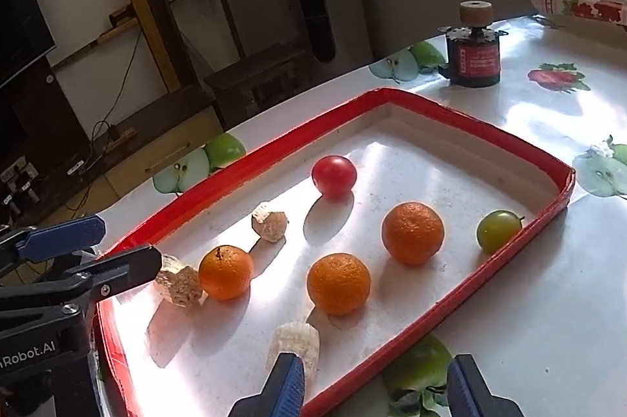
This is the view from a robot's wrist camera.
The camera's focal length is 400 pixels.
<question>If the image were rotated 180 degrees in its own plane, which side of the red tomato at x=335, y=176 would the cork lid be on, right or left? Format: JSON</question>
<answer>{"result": "left"}</answer>
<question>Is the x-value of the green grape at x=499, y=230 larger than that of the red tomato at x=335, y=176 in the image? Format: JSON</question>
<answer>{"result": "yes"}</answer>
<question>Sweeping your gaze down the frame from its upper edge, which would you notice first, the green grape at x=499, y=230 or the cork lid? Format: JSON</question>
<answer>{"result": "the cork lid"}</answer>
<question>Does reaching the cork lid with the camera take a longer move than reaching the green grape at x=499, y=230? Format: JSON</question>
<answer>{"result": "yes"}</answer>
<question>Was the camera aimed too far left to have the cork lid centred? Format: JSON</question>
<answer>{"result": "yes"}</answer>
